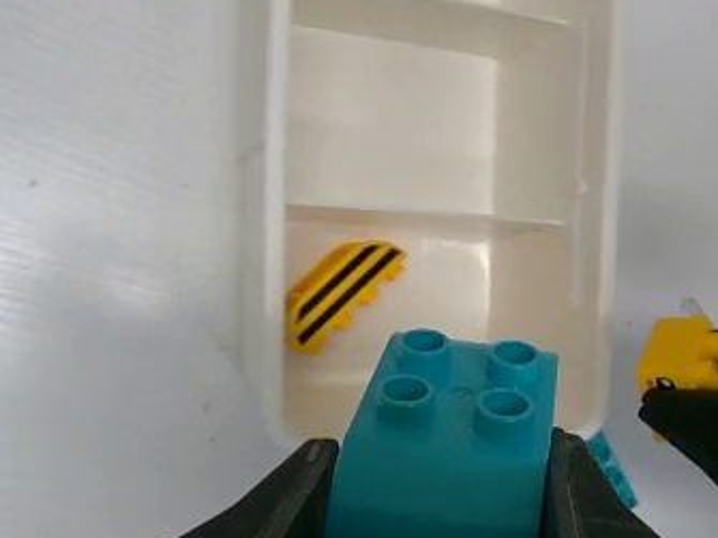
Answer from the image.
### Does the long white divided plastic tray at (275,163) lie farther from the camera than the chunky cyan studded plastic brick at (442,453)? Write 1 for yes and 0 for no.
1

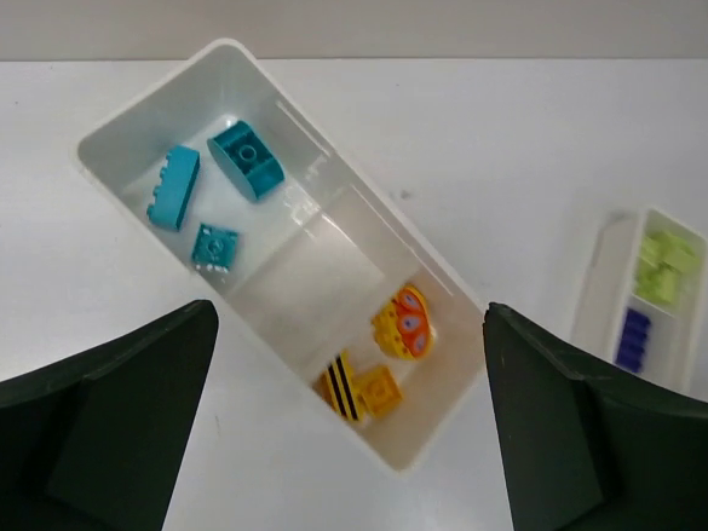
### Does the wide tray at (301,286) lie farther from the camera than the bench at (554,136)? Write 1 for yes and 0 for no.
0

